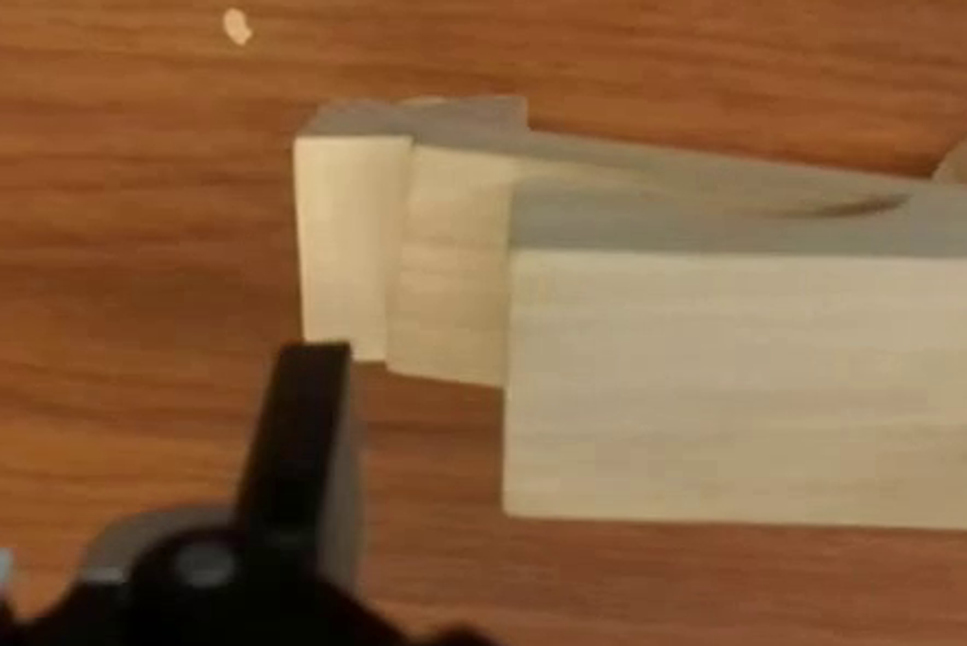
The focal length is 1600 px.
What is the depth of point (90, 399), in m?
0.307
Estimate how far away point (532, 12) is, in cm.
28.3
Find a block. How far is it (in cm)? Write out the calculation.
Position in the image: (801, 371)
Opposite edges: (804, 525), (813, 214)
Apparent span = √((813 - 804)² + (525 - 214)²) = 311 px
True span ≈ 3.9 cm
Depth = focal length · true span / apparent span = 1600 · 3.9 / 311 = 20.1 cm
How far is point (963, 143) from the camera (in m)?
0.285
